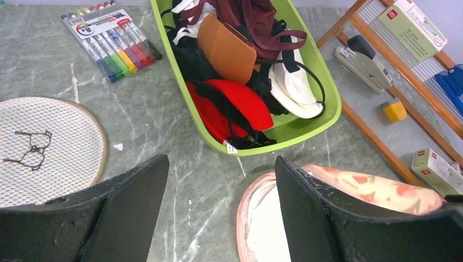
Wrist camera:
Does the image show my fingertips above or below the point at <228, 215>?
Above.
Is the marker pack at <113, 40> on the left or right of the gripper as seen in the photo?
left
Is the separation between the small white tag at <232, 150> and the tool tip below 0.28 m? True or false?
True.
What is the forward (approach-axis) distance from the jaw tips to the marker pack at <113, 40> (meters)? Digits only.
0.287
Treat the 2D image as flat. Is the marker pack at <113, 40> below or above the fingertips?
Above.
